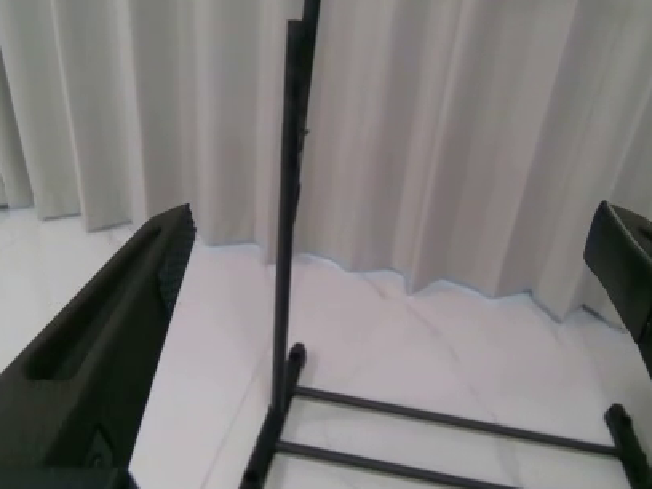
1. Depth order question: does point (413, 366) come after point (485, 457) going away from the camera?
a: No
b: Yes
b
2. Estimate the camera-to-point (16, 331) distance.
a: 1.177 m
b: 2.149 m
a
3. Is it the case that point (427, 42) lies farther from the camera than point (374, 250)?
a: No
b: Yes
a
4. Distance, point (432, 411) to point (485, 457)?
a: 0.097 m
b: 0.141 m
b
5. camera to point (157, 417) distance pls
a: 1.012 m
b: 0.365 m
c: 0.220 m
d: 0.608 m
a
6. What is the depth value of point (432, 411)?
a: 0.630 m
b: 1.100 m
b
